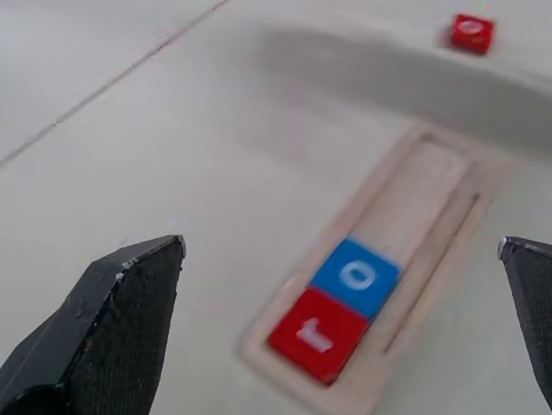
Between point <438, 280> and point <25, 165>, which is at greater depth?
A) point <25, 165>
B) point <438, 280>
A) point <25, 165>
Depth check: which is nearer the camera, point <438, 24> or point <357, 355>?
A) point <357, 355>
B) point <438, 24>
A) point <357, 355>
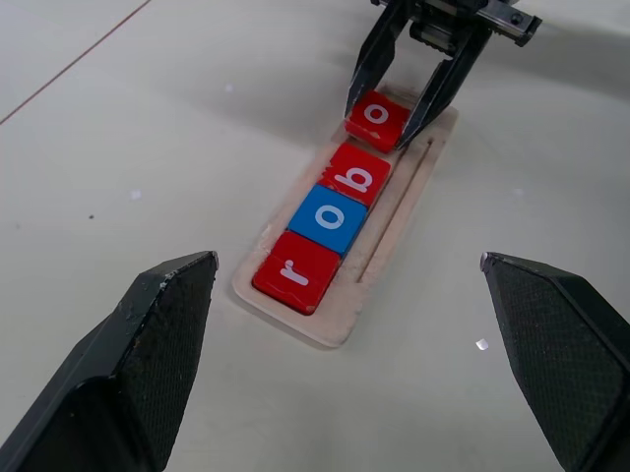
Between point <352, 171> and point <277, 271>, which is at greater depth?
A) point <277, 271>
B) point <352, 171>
B) point <352, 171>
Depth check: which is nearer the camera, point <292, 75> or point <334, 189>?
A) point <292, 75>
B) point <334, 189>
B) point <334, 189>
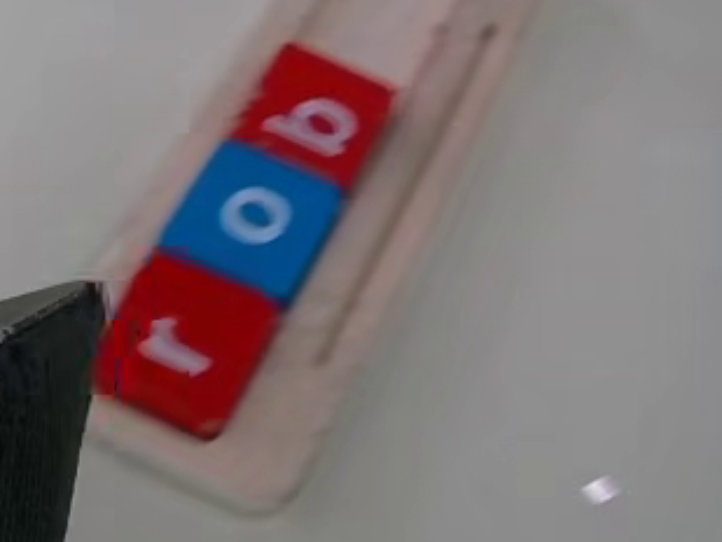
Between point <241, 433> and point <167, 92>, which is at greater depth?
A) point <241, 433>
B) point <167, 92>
B) point <167, 92>
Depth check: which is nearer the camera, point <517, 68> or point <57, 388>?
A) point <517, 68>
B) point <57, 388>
B) point <57, 388>
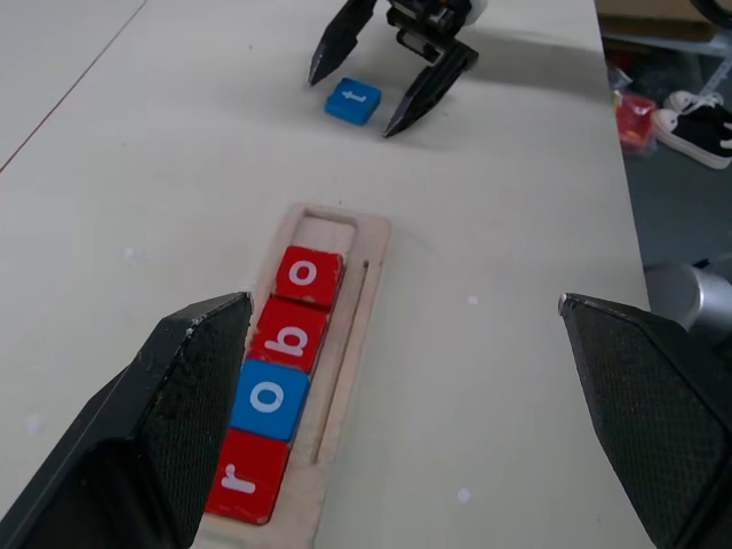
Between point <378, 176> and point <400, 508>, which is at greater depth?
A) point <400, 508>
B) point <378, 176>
B) point <378, 176>
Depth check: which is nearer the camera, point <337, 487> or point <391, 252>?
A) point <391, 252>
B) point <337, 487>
B) point <337, 487>
